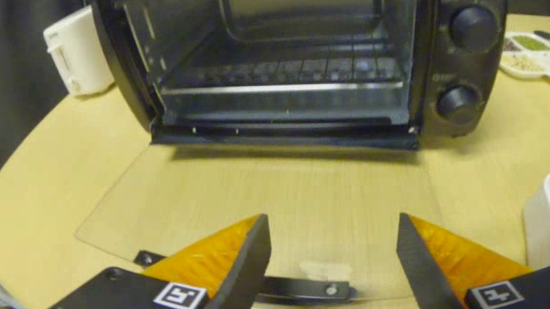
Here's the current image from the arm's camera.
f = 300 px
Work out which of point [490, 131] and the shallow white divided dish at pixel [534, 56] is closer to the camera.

Point [490, 131]

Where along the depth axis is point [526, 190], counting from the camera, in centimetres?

~20.1 centimetres

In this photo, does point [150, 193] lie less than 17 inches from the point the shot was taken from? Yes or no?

Yes

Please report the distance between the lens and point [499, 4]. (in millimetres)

~137 millimetres

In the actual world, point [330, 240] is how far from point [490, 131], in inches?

~8.6 inches

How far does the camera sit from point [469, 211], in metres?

~0.212 metres

